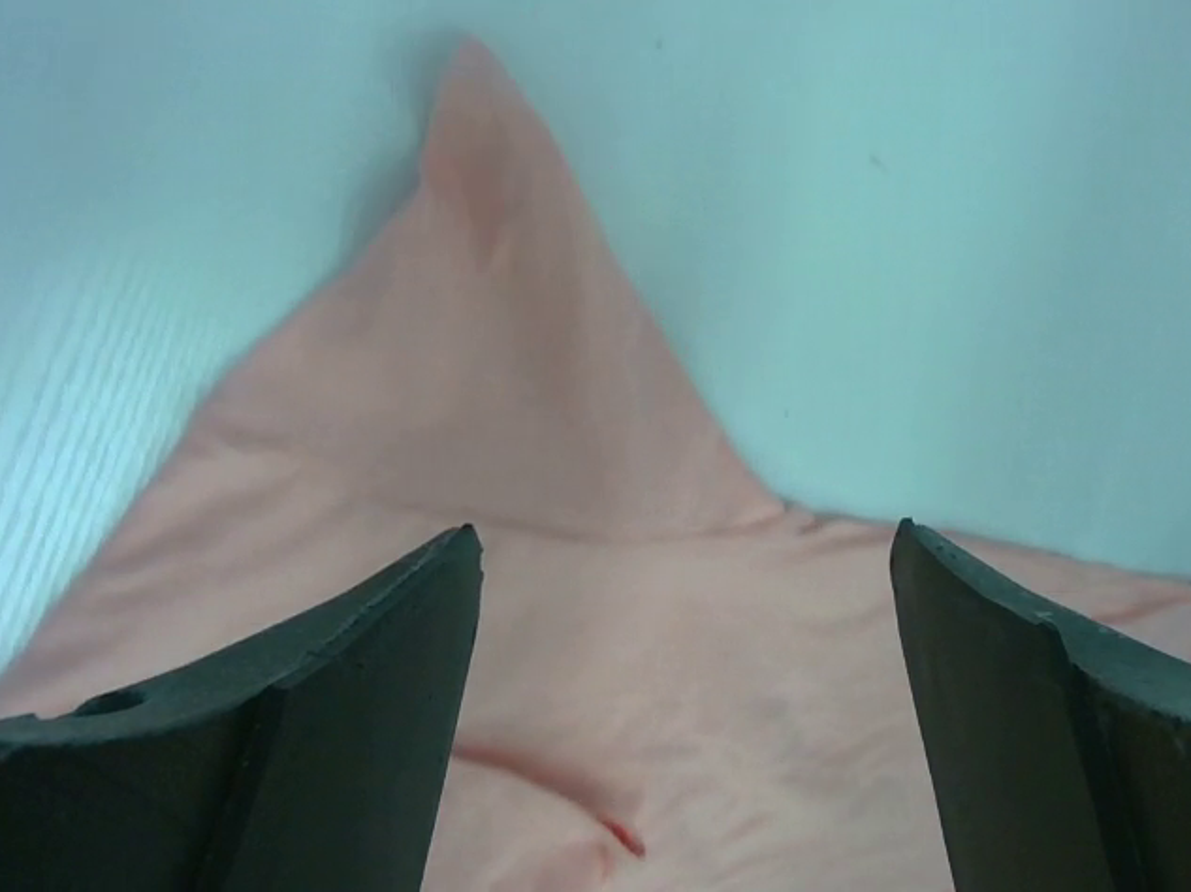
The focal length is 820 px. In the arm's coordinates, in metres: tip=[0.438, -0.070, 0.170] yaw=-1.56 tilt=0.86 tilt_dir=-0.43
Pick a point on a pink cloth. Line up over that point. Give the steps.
Pink cloth: at (687, 755)
Spot straight below the gripper: (492, 447)
Gap right in the picture ≈ 0.080 m
Gap up in the picture ≈ -0.138 m
Picture right, in the arm's axes = (cos(yaw), sin(yaw)) = (cos(-1.56), sin(-1.56)) = (0.011, -1.000)
Picture up, in the arm's axes = (-sin(yaw), cos(yaw)) = (1.000, 0.011)
Move = gap right * picture right + gap up * picture up = 0.080 * (0.011, -1.000) + (-0.138) * (1.000, 0.011) = (-0.137, -0.082) m
New position = tip + move = (0.438, -0.070) + (-0.137, -0.082) = (0.301, -0.152) m
Distance to move = sqrt((-0.137)^2 + (-0.082)^2) = 0.160 m
Already lined up (within 0.02 m)? 0.160 >= 0.02, so no
